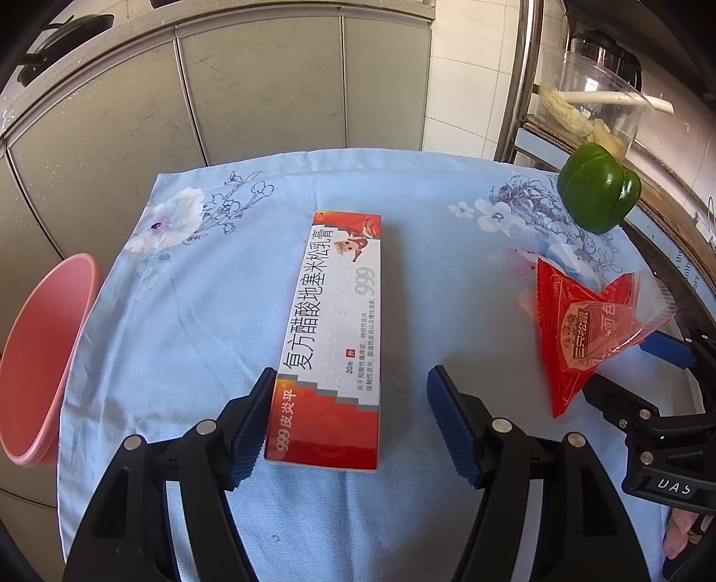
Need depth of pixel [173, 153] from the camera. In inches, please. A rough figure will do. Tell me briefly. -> Depth: 16 inches.
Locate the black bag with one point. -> No black bag in view, so I can't say.
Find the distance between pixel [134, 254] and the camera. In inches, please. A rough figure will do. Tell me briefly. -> The camera is 7 inches from pixel [134, 254].
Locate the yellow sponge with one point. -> No yellow sponge in view, so I can't say.
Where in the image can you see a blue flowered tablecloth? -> [215, 314]
